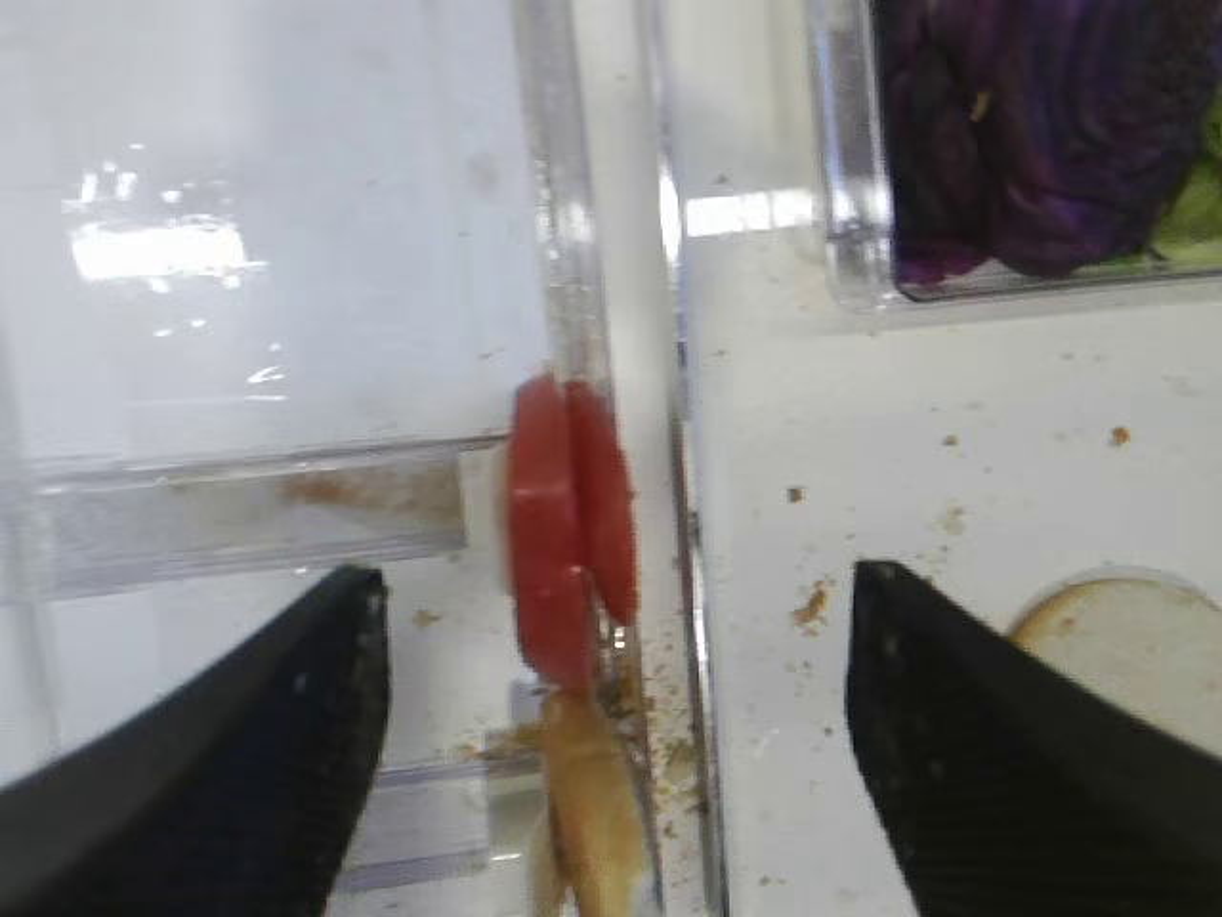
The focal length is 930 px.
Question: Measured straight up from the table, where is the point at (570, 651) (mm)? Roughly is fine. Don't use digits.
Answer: Sixty-two millimetres.

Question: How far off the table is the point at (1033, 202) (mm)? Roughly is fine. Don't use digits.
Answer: Twenty-six millimetres.

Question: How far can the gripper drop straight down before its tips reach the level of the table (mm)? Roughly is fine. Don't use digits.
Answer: One hundred sixty-eight millimetres.

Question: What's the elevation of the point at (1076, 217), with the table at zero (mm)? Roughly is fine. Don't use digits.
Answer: Twenty-nine millimetres.

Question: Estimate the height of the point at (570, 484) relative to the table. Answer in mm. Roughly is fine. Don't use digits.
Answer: Sixty-nine millimetres.

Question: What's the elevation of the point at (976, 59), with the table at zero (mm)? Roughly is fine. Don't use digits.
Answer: Sixteen millimetres.

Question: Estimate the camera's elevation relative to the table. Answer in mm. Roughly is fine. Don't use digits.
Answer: Two hundred eighty-six millimetres.

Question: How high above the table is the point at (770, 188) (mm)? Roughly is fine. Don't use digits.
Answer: Zero millimetres.

